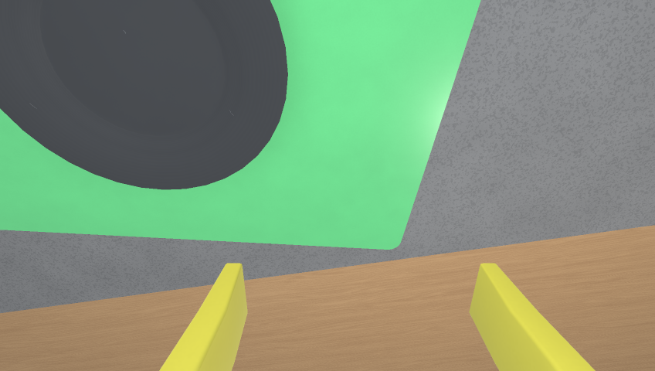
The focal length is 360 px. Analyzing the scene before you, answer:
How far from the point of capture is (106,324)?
1660 mm

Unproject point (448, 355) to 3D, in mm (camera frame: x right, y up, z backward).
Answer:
(658, -922, -1935)

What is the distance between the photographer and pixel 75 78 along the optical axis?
0.737 feet

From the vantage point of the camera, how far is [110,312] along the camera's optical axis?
1.605 metres

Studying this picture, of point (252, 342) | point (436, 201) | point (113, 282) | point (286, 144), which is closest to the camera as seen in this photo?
point (286, 144)

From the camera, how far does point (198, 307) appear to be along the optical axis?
1600mm

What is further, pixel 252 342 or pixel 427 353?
pixel 427 353

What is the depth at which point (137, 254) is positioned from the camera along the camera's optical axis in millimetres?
330

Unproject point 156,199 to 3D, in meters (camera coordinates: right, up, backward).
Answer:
(-0.140, -0.012, -0.291)

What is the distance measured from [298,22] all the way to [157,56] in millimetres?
89

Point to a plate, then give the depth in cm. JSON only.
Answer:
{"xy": [145, 84], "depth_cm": 22.8}

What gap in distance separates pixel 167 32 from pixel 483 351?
2.186 meters

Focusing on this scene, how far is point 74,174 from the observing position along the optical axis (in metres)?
0.273

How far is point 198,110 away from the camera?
9.45 inches

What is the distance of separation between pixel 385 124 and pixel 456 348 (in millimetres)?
1986

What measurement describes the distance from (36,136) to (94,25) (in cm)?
8.9

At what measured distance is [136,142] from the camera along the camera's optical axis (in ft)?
0.822

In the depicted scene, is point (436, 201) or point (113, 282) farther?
point (113, 282)
